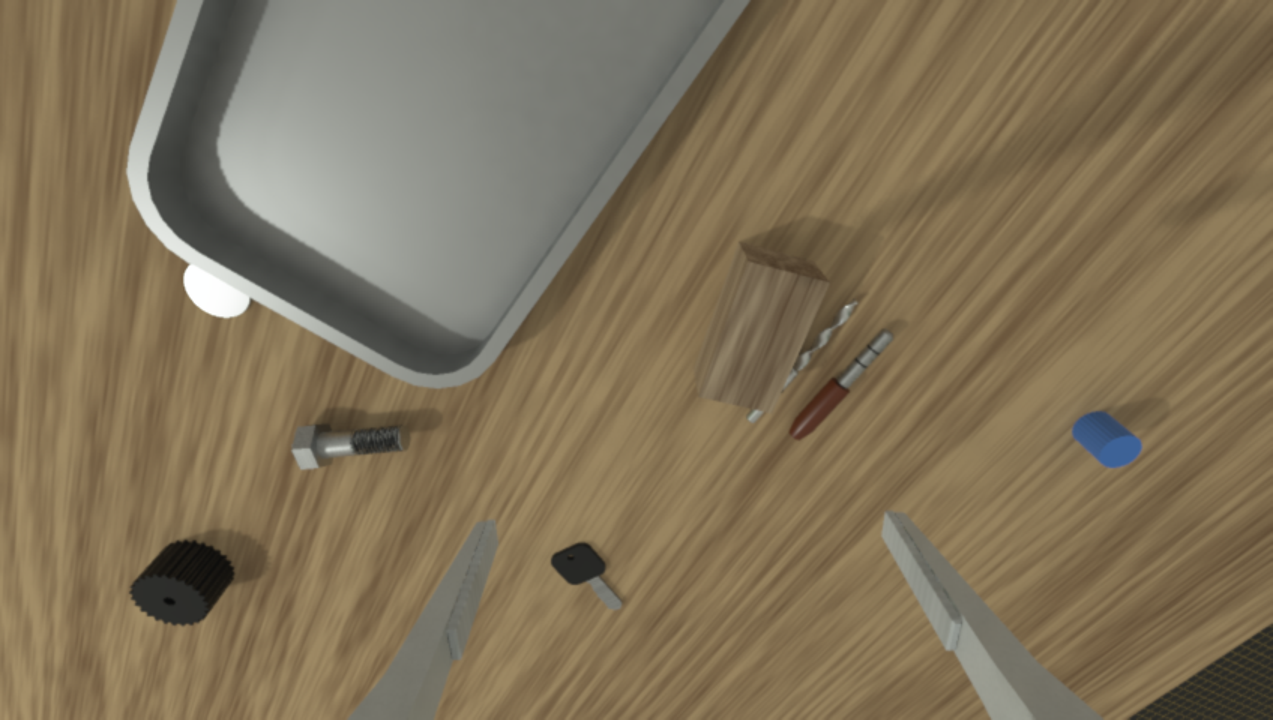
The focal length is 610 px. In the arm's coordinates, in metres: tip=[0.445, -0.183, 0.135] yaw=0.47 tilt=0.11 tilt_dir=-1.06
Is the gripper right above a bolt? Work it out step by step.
Bolt: pixel (350, 441)
Where the gripper would land: (668, 338)
Error right in the picture ≈ -0.140 m
Error up in the picture ≈ -0.040 m
Picture right, in the arm's axes = (cos(yaw), sin(yaw)) = (cos(0.47), sin(0.47)) = (0.892, 0.453)
Picture up, in the arm's axes = (-sin(yaw), cos(yaw)) = (-0.453, 0.892)
Move = error right · picture right + error up · picture up = -0.140 · (0.892, 0.453) + (-0.040) · (-0.453, 0.892) = (-0.107, -0.099) m
New position = tip + move = (0.445, -0.183) + (-0.107, -0.099) = (0.338, -0.282) m
Distance to move = √((-0.107)² + (-0.099)²) = 0.146 m
Lined up (within 0.02 m)? 0.146 ≥ 0.02, so no
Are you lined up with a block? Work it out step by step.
Block: pixel (758, 327)
Where the gripper would land: (668, 338)
Error right in the picture ≈ 0.032 m
Error up in the picture ≈ 0.015 m
Picture right, in the arm's axes = (cos(yaw), sin(yaw)) = (cos(0.47), sin(0.47)) = (0.892, 0.453)
Picture up, in the arm's axes = (-sin(yaw), cos(yaw)) = (-0.453, 0.892)
Move = error right · picture right + error up · picture up = 0.032 · (0.892, 0.453) + 0.015 · (-0.453, 0.892) = (0.022, 0.028) m
New position = tip + move = (0.445, -0.183) + (0.022, 0.028) = (0.467, -0.155) m
Distance to move = √(0.022² + 0.028²) = 0.036 m
Lined up (within 0.02 m)? 0.036 ≥ 0.02, so no
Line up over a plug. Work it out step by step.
Plug: pixel (838, 387)
Where the gripper would land: (668, 338)
Error right in the picture ≈ 0.071 m
Error up in the picture ≈ -0.021 m
Picture right, in the arm's axes = (cos(yaw), sin(yaw)) = (cos(0.47), sin(0.47)) = (0.892, 0.453)
Picture up, in the arm's axes = (-sin(yaw), cos(yaw)) = (-0.453, 0.892)
Move = error right · picture right + error up · picture up = 0.071 · (0.892, 0.453) + (-0.021) · (-0.453, 0.892) = (0.073, 0.013) m
New position = tip + move = (0.445, -0.183) + (0.073, 0.013) = (0.518, -0.170) m
Distance to move = √(0.073² + 0.013²) = 0.074 m
Lined up before moving (within 0.02 m)? 0.074 ≥ 0.02, so no
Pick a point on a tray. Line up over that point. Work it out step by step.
Tray: pixel (404, 155)
Where the gripper would land: (668, 338)
Error right in the picture ≈ -0.095 m
Error up in the picture ≈ 0.078 m
Picture right, in the arm's axes = (cos(yaw), sin(yaw)) = (cos(0.47), sin(0.47)) = (0.892, 0.453)
Picture up, in the arm's axes = (-sin(yaw), cos(yaw)) = (-0.453, 0.892)
Move = error right · picture right + error up · picture up = -0.095 · (0.892, 0.453) + 0.078 · (-0.453, 0.892) = (-0.120, 0.027) m
New position = tip + move = (0.445, -0.183) + (-0.120, 0.027) = (0.325, -0.156) m
Distance to move = √((-0.120)² + 0.027²) = 0.123 m
Lined up before moving (within 0.02 m)? 0.123 ≥ 0.02, so no
